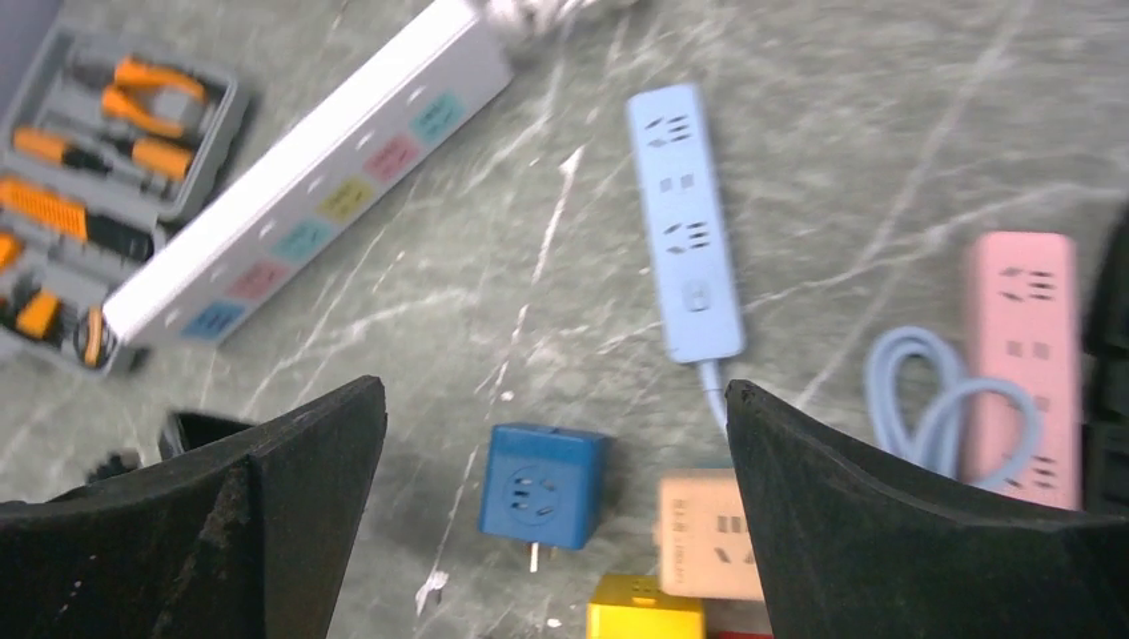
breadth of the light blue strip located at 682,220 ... 45 millimetres.
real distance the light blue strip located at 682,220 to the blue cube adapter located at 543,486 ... 175 millimetres.
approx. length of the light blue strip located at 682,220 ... 218 millimetres.
